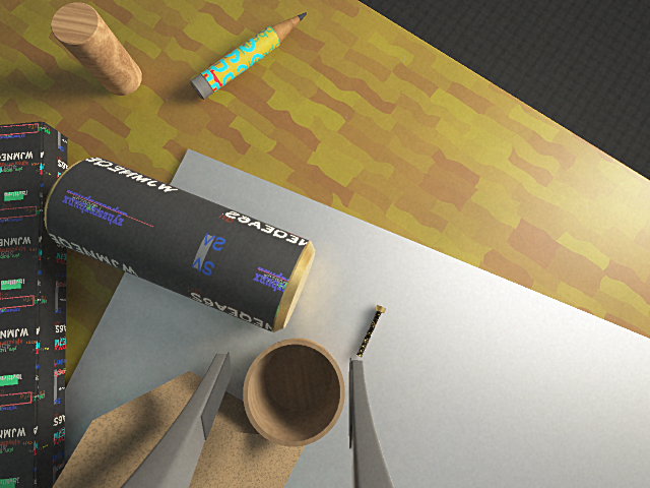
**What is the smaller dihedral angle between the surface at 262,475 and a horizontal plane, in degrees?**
50

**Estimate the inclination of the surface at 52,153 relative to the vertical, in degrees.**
0

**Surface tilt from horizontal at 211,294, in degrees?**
47

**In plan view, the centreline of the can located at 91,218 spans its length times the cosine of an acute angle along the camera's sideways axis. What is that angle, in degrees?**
22

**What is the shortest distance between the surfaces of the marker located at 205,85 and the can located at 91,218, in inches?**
2.7

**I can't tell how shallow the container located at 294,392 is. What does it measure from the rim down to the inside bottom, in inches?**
1.6

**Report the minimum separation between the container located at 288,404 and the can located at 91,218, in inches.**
0.2

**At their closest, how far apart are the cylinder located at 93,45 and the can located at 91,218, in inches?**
2.3

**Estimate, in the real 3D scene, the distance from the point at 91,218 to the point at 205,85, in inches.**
4.5

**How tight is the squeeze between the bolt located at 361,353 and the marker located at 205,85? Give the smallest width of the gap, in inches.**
6.9

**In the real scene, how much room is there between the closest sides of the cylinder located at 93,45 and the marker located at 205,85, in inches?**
1.4

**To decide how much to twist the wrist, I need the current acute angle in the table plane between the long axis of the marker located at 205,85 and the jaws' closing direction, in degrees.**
42

